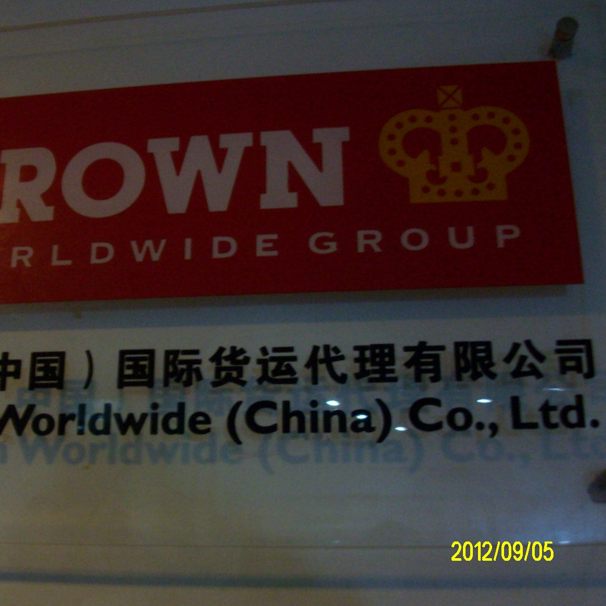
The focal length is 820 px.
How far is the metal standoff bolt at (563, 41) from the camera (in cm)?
89.1
